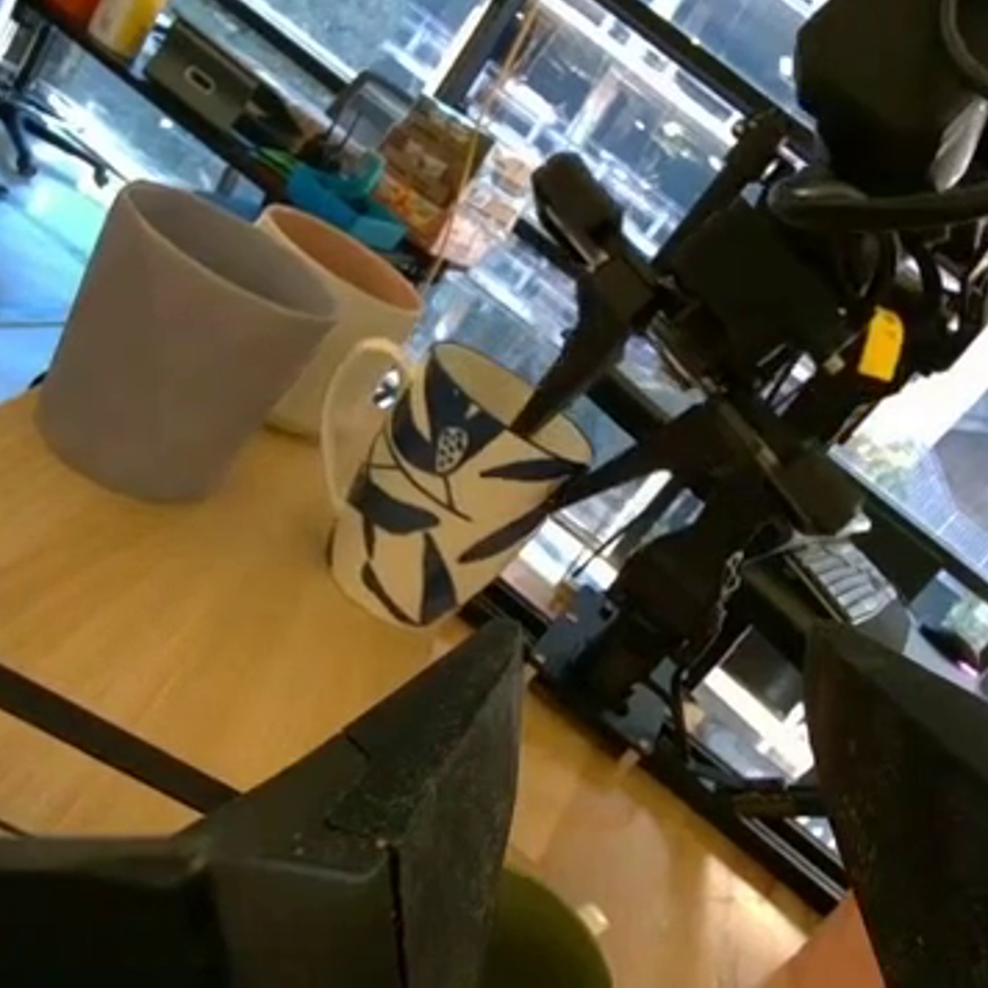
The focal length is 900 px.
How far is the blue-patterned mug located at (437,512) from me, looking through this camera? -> Close to 362 millimetres.
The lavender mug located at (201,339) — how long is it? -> Roughly 118 millimetres.
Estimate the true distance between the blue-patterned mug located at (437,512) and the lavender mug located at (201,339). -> They're about 108 millimetres apart.
